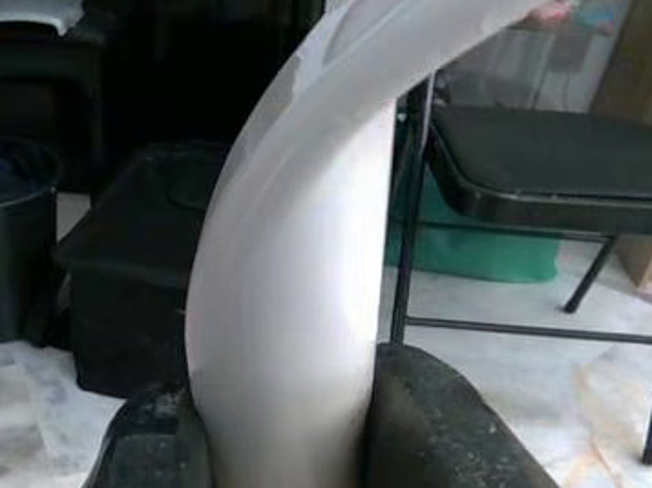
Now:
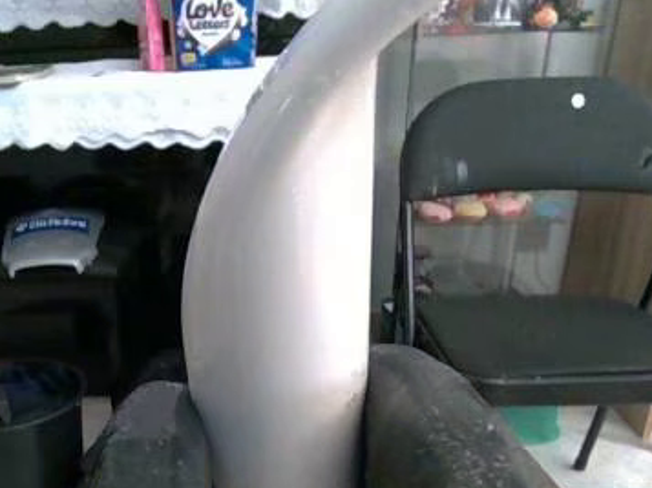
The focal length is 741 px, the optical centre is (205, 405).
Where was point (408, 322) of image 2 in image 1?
[421, 129]
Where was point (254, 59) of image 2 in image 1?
out of view
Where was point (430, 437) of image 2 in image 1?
on the gripper
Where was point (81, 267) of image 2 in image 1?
[63, 29]
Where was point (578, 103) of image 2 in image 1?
out of view
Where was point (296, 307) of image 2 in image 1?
moved
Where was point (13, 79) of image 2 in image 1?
out of view
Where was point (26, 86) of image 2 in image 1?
out of view
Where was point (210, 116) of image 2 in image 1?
out of view
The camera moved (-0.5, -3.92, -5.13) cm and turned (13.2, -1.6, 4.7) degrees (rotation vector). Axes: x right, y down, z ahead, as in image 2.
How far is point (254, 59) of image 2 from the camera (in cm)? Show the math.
In image 1: out of view, so can't triangulate
Depth ≈ 122.5 cm
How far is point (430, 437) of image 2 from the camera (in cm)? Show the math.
In image 1: it moves with the camera, so can't triangulate
Depth ≈ 7.4 cm
